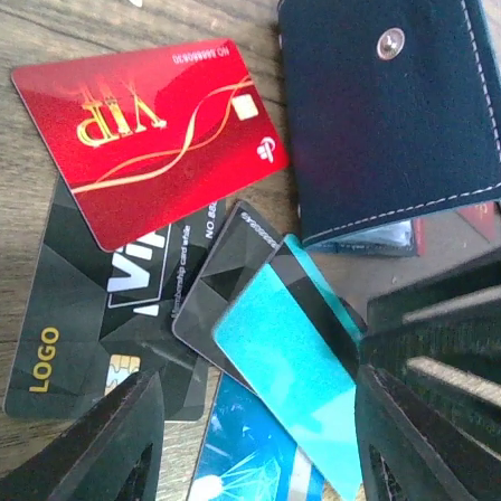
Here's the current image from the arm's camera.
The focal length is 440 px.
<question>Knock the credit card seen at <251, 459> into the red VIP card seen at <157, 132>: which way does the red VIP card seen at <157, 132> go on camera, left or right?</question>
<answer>left</answer>
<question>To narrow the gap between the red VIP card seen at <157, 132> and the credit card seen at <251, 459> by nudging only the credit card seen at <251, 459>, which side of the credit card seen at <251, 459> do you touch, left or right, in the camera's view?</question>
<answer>right</answer>
